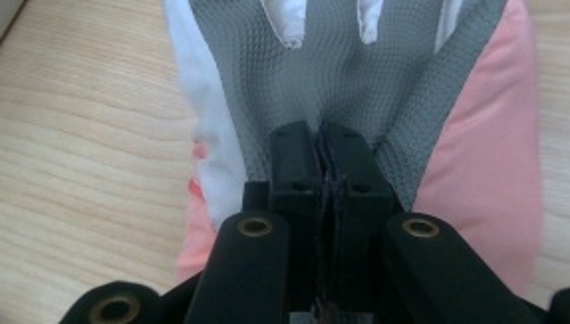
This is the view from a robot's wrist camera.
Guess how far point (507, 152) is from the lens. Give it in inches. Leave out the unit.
5.6
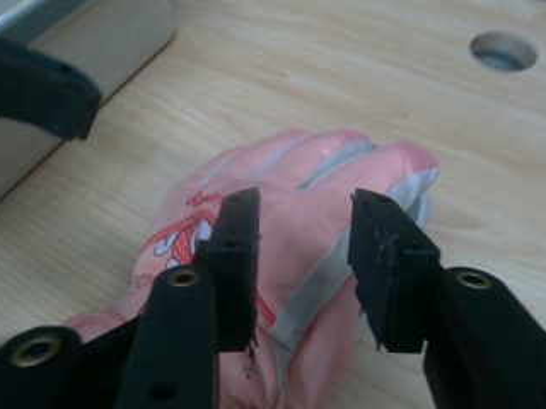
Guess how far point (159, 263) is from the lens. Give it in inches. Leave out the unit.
5.4
